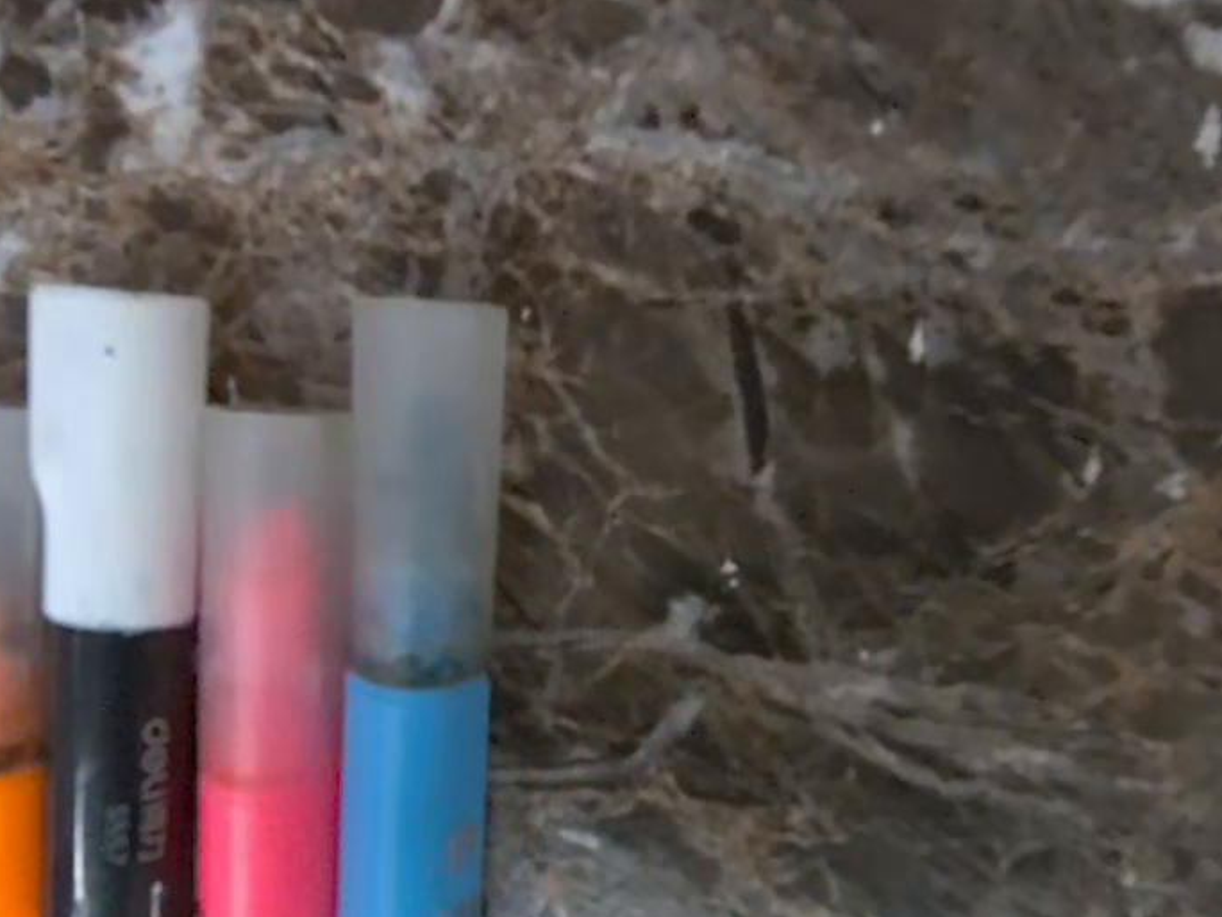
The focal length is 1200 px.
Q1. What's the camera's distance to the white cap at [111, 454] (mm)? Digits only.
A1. 119

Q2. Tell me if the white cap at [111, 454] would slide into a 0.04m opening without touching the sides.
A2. yes

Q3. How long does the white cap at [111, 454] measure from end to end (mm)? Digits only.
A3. 32

